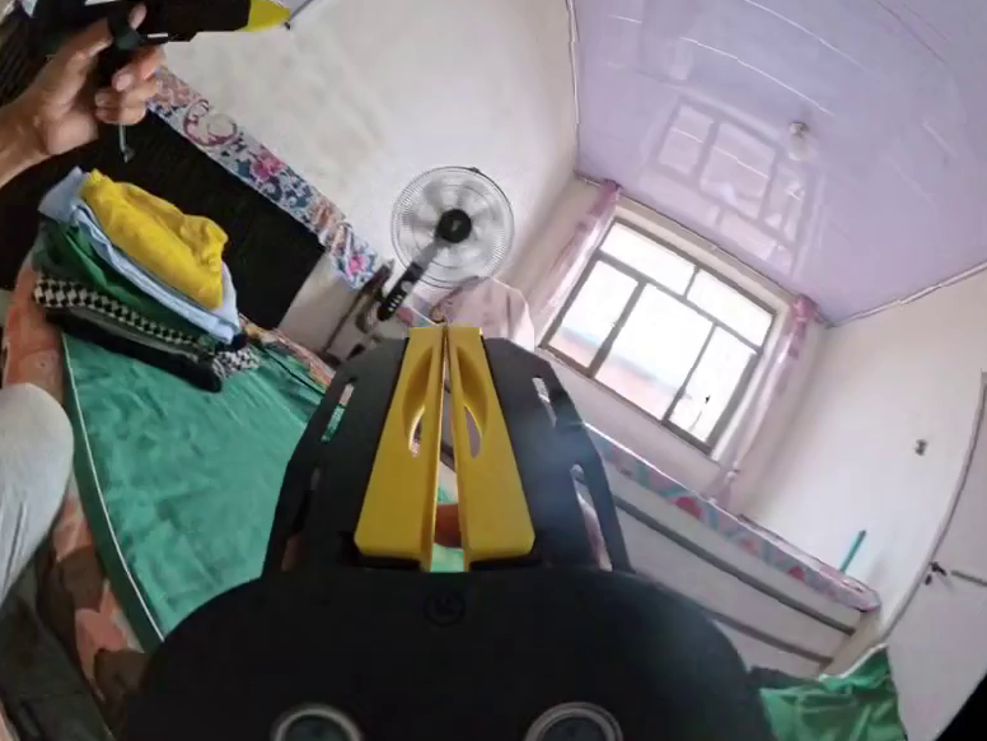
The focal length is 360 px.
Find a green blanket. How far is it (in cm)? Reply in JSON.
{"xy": [179, 481], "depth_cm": 51.4}
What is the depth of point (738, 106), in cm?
236.9
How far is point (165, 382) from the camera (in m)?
0.73
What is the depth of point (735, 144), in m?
2.78
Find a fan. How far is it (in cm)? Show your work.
Pixel: (450, 227)
Edge pixels: (411, 182), (454, 287)
Span in the image = √((454 − 411)² + (287 − 182)²) = 113 px
Physical span ≈ 59.4 cm
Distance from the camera = focal length × physical span ÷ span in the image = 360 × 59.4 ÷ 113 = 189.2 cm
